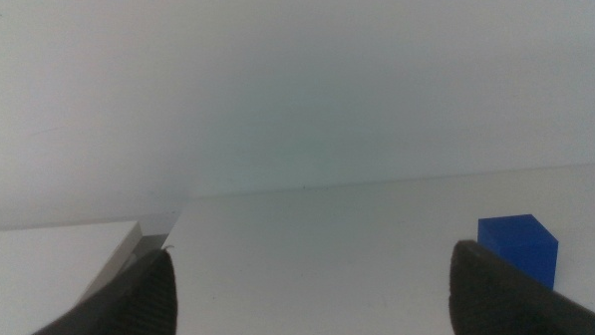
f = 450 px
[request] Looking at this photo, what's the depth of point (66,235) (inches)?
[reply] about 24.0 in
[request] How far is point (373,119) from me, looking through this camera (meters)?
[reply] about 0.608 m
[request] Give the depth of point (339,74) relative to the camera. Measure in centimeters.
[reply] about 58.6 cm
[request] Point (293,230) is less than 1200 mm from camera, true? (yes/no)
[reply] yes
